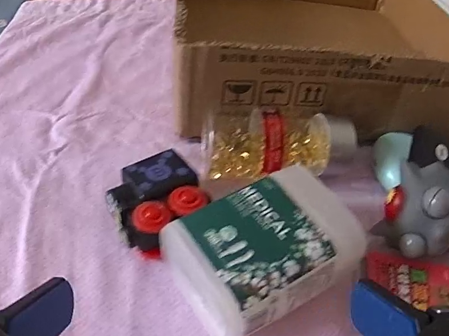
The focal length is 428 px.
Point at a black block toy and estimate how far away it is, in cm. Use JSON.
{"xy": [155, 192], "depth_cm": 22.4}
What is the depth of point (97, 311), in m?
0.20
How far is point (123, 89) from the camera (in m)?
0.33
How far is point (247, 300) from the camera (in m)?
0.17
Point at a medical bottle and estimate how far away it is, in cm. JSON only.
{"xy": [264, 249], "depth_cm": 18.7}
